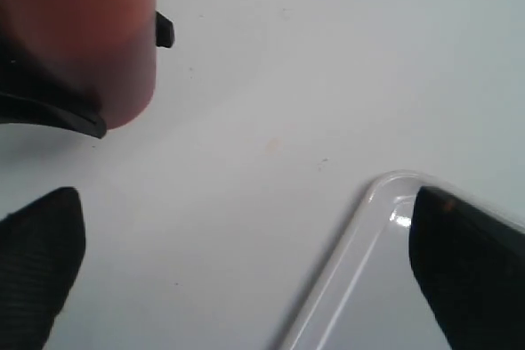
1. Turning the image 90 degrees counterclockwise, in which half would the white tray at (x=366, y=305) land, bottom or top?
top
2. Would the white tray at (x=366, y=305) get closer to the centre if the camera's view shifted left?
no
